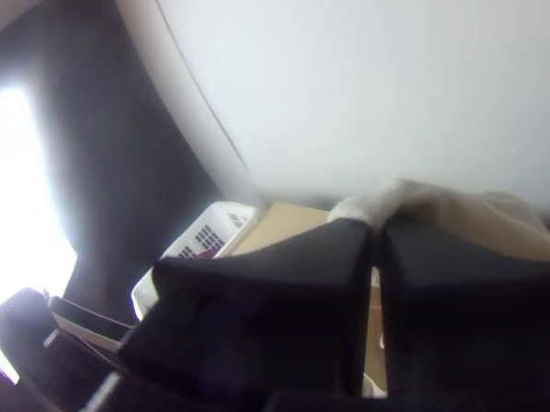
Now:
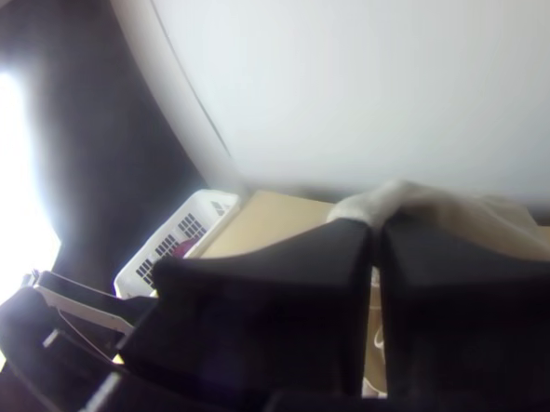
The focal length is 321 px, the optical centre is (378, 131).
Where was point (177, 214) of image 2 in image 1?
[193, 226]
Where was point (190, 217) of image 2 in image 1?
[207, 228]
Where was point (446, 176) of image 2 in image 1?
[462, 184]
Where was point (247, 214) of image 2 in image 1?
[264, 226]
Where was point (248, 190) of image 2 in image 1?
[265, 202]
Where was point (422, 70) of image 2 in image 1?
[438, 80]
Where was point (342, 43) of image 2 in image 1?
[356, 54]
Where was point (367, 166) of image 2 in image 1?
[383, 176]
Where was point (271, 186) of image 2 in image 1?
[286, 195]
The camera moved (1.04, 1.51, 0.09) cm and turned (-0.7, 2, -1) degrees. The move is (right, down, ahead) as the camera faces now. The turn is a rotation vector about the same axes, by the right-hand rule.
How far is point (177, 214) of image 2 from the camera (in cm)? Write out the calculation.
Same point in image 1: (193, 226)
Lens distortion: too large to triangulate
Depth ≈ 106.0 cm
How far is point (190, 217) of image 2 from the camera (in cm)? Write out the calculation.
Same point in image 1: (207, 228)
Lens distortion: too large to triangulate
Depth ≈ 110.1 cm
